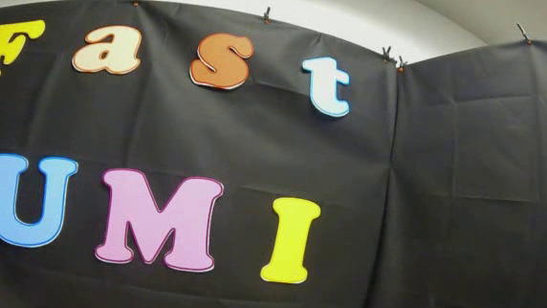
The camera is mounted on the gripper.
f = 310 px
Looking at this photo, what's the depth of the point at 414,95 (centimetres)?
122.8 cm
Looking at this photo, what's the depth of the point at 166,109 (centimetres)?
96.3 cm
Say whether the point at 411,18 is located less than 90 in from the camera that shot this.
yes
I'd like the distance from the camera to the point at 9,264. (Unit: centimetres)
64.1 cm
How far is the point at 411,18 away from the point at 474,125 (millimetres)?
1139 mm
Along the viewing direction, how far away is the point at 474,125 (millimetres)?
930 mm
